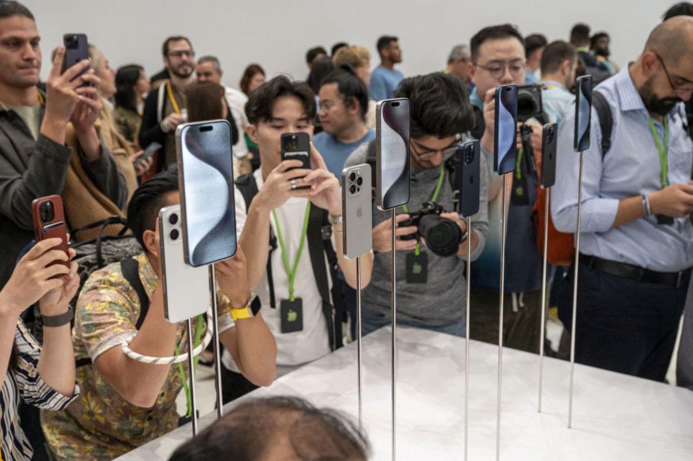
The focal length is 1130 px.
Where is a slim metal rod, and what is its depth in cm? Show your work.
Pixel: (574, 294)
Edge pixels: (569, 427), (580, 153)
Size in pixels = √((580 − 569)² + (427 − 153)²) = 274 px
True size ≈ 48.0 cm
Depth = focal length × true size / size in pixels = 1130 × 48.0 / 274 = 198.0 cm
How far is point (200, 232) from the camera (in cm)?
140.8
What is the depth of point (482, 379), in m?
2.179
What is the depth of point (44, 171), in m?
2.444
